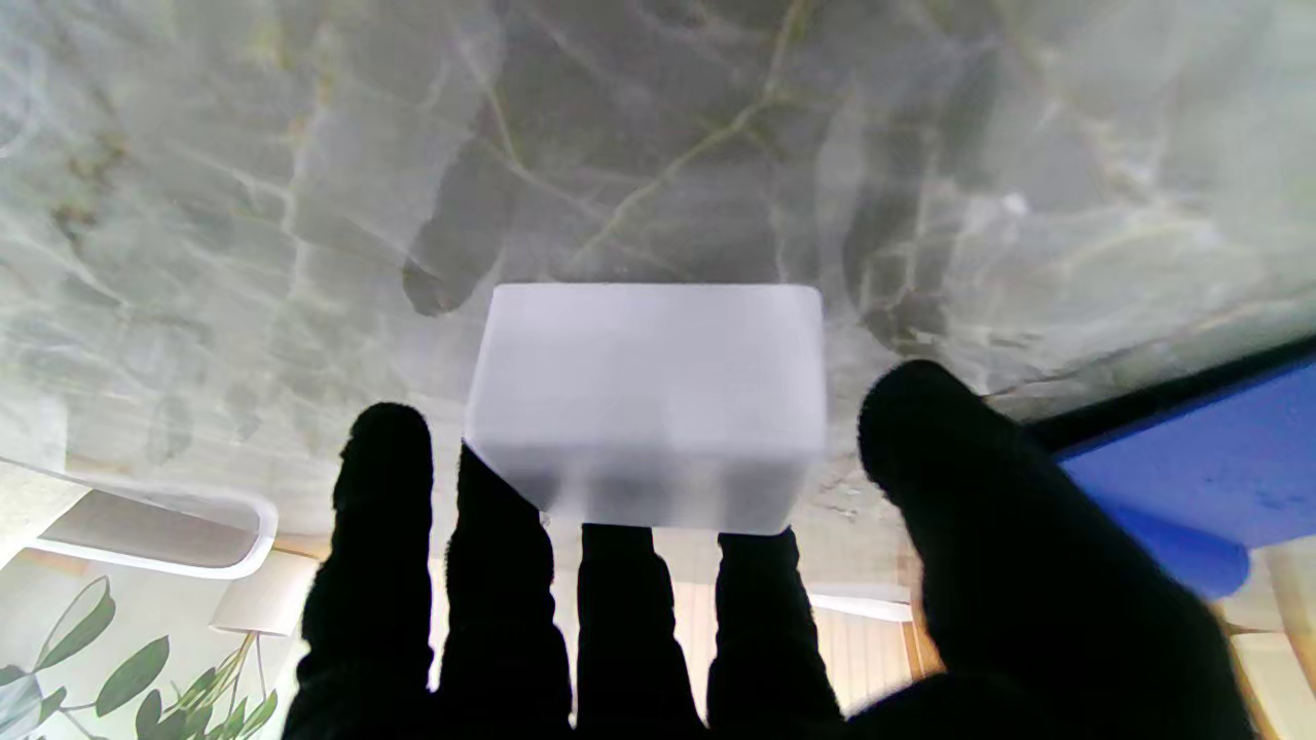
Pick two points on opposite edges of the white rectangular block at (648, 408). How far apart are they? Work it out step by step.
True size ≈ 5.3 cm
Edges: (468, 407), (826, 409)
Size in pixels = √((826 - 468)² + (409 - 407)²) = 358 px
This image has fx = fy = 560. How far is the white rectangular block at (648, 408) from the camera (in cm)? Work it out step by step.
Distance = focal length × true size / size in pixels = 560 × 5.3 / 358 = 8.3 cm
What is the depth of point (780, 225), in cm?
7.9
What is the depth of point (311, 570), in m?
0.474
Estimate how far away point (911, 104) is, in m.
0.061
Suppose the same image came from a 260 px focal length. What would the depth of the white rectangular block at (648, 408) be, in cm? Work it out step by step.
Distance = focal length × true size / size in pixels = 260 × 5.3 / 358 = 3.8 cm
